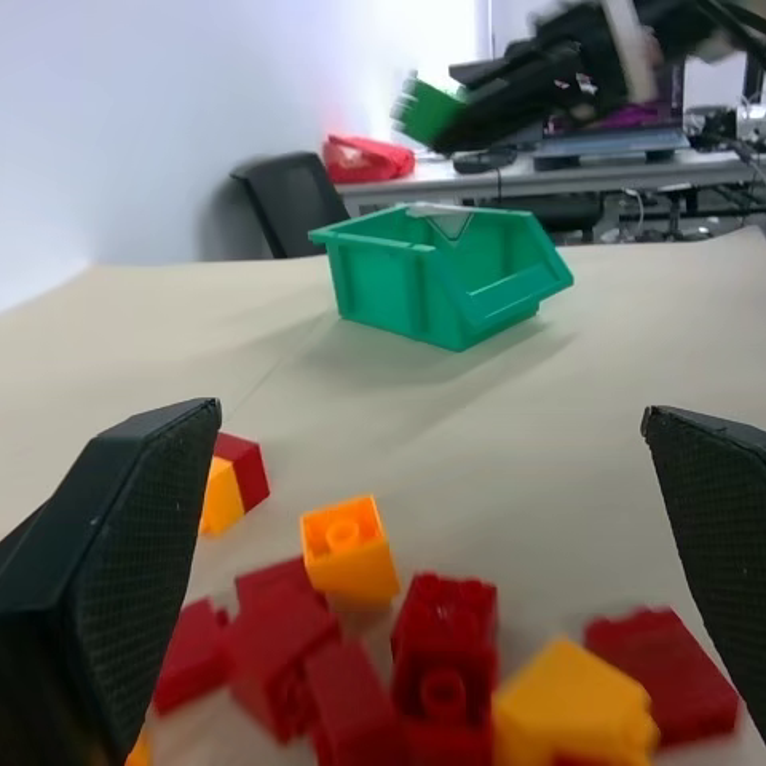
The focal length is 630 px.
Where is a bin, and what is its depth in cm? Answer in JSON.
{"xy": [441, 275], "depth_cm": 43.8}
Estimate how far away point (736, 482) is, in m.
0.077
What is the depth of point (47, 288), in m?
0.752
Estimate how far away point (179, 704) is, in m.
0.212
